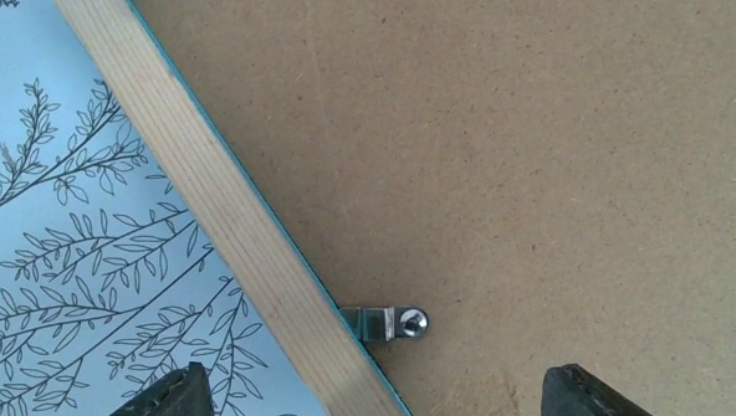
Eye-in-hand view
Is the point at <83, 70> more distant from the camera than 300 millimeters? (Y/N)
N
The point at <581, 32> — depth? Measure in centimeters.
Relative to the camera, the point at <581, 32> sits at a depth of 14.1 centimeters.
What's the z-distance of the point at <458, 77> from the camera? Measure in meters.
From where the picture was taken, the point at <458, 77> is about 0.142 meters away.
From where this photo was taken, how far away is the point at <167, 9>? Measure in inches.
Along the camera's viewing axis, the point at <167, 9> is 5.7 inches out.
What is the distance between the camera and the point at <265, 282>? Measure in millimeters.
Seen from the camera, the point at <265, 282> lies at a depth of 120 millimeters.
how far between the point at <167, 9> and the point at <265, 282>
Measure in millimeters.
A straight line from the point at <167, 9> to the point at <265, 282> would be 81 millimeters long.
